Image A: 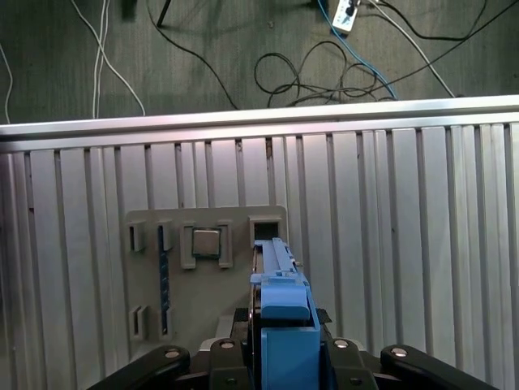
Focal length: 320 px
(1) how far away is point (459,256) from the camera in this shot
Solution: The camera sees point (459,256) at a depth of 42.8 centimeters.
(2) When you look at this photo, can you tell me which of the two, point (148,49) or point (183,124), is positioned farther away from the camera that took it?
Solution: Of point (148,49) and point (183,124), the more remote from the camera is point (148,49).
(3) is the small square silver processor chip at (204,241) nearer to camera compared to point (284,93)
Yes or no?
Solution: Yes
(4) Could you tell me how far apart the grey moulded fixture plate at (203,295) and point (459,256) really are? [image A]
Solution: The segment joining the grey moulded fixture plate at (203,295) and point (459,256) has a length of 34.6 centimeters.
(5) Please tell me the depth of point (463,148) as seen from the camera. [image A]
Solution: In camera coordinates, point (463,148) has a depth of 42.7 centimeters.
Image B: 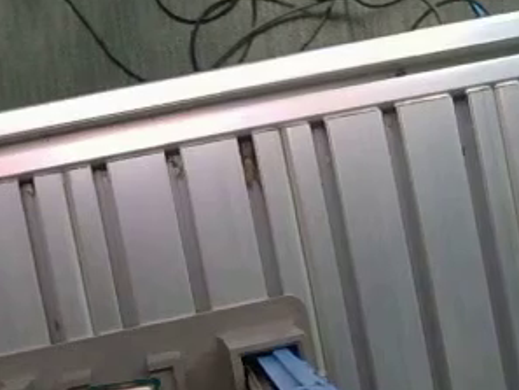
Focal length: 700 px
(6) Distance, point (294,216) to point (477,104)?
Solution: The distance from point (294,216) to point (477,104) is 11.8 centimeters.
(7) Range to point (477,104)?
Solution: The camera depth at point (477,104) is 39.7 centimeters.
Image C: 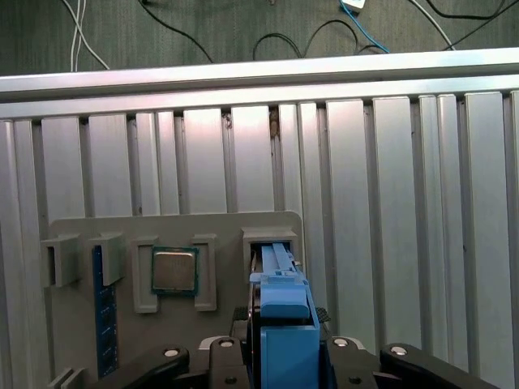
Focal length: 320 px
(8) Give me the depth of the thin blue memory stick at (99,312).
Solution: The thin blue memory stick at (99,312) has a depth from the camera of 23.9 centimeters.
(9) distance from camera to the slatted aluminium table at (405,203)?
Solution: The slatted aluminium table at (405,203) has a depth from the camera of 27.3 centimeters.
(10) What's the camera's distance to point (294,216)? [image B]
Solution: The depth of point (294,216) is 38.0 centimeters.
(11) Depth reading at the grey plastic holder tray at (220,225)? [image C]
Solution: The range from the camera to the grey plastic holder tray at (220,225) is 26.3 centimeters.
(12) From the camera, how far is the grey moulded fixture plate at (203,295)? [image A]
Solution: The range from the camera to the grey moulded fixture plate at (203,295) is 41.8 centimeters.
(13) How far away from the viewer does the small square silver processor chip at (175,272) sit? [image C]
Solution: The small square silver processor chip at (175,272) sits 25.0 centimeters from the camera.
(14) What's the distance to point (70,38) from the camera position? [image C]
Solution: Along the camera's viewing axis, point (70,38) is 110.3 centimeters out.
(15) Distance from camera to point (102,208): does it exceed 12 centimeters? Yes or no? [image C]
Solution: Yes
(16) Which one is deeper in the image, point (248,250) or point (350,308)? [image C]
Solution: Looking at point (350,308) and point (248,250), the one further back is point (350,308).
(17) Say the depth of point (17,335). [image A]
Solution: The z-distance from the camera to point (17,335) is 42.4 centimeters.
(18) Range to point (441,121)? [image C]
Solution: The z-distance from the camera to point (441,121) is 27.3 centimeters.
